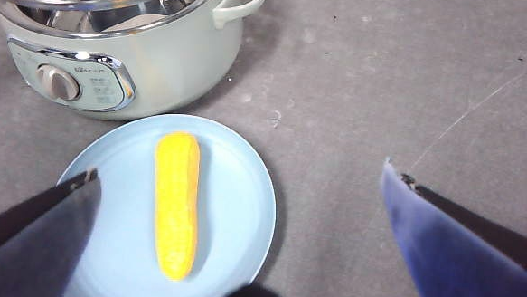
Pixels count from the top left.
**If the image were flipped top-to-bottom, would the smooth yellow-orange oblong corn lie to the left or right of the knob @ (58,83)?**
right

**If the screen darkens row by row starting at the bottom, which of the smooth yellow-orange oblong corn or the knob goes dark first?**
the smooth yellow-orange oblong corn

**If the camera were pointing due north, would the knob be east or west of the smooth yellow-orange oblong corn?**
west

**To drag a selection box from the center of the knob to the center of the smooth yellow-orange oblong corn in top-origin pixel coordinates, would the y displacement be negative or positive?**
positive

